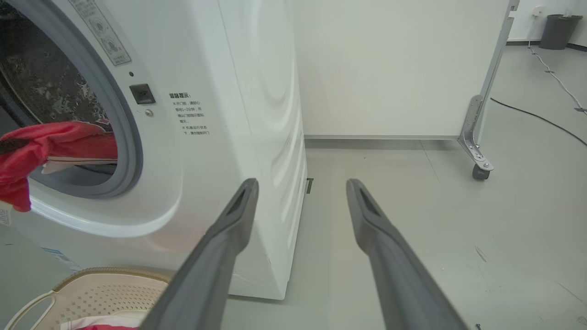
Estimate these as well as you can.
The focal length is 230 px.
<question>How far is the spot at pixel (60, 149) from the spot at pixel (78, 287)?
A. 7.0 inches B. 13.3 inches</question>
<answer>B</answer>
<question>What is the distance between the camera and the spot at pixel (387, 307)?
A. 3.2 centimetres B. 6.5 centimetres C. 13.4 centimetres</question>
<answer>B</answer>
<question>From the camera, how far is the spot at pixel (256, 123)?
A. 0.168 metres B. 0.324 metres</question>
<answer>B</answer>
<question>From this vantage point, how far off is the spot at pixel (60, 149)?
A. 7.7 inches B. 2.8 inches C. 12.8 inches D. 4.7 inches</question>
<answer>C</answer>
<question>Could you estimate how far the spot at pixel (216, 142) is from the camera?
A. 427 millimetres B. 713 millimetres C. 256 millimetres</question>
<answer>C</answer>
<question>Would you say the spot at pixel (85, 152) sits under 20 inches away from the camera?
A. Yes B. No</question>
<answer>A</answer>
